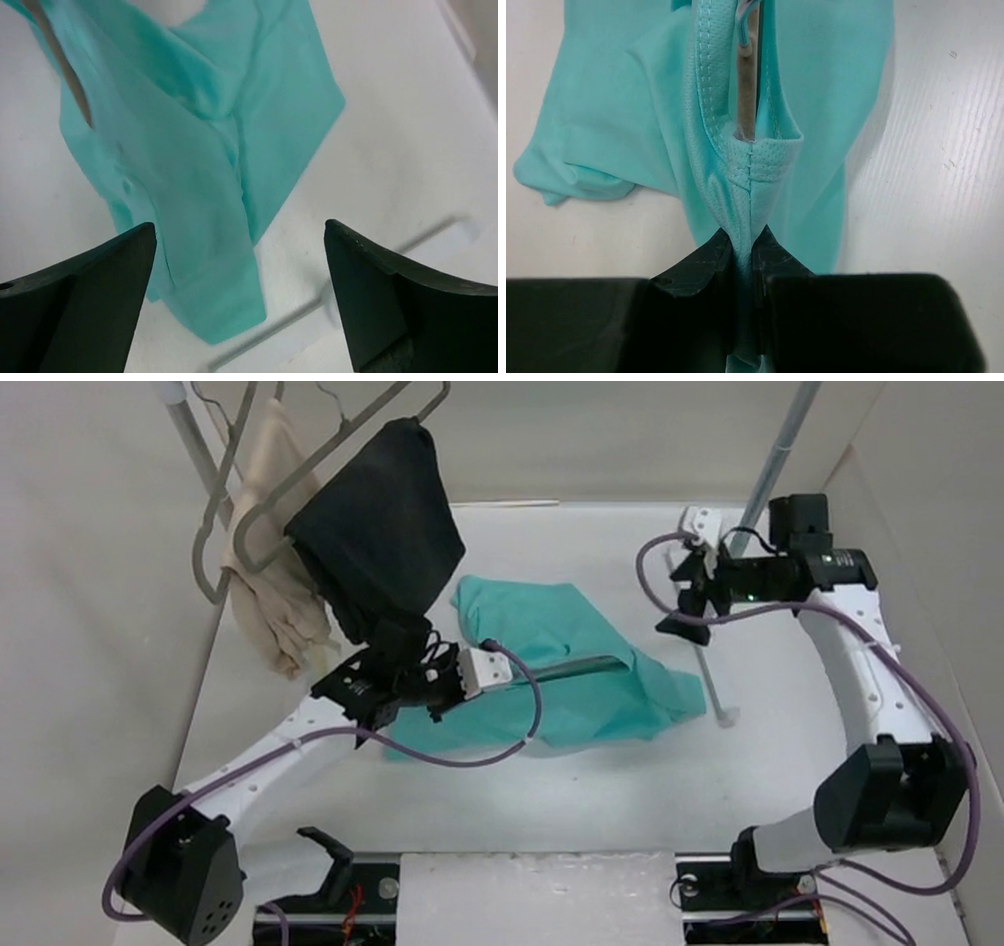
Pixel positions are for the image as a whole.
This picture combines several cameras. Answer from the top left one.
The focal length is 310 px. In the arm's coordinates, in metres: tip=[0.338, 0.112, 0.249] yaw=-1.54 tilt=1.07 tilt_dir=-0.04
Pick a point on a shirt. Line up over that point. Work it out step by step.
Shirt: at (194, 140)
Where the gripper would land: (225, 240)
Gap right in the image: about -0.037 m
Gap up in the image: about 0.119 m
Image right, in the arm's axes = (cos(yaw), sin(yaw)) = (cos(-1.54), sin(-1.54)) = (0.031, -1.000)
Image up, in the arm's axes = (-sin(yaw), cos(yaw)) = (1.000, 0.031)
Move = gap right * image right + gap up * image up = -0.037 * (0.031, -1.000) + 0.119 * (1.000, 0.031) = (0.118, 0.041) m
New position = tip + move = (0.338, 0.112) + (0.118, 0.041) = (0.456, 0.153) m
Length of the move = sqrt(0.118^2 + 0.041^2) = 0.125 m
Lined up already (within 0.02 m)? 0.125 >= 0.02, so no
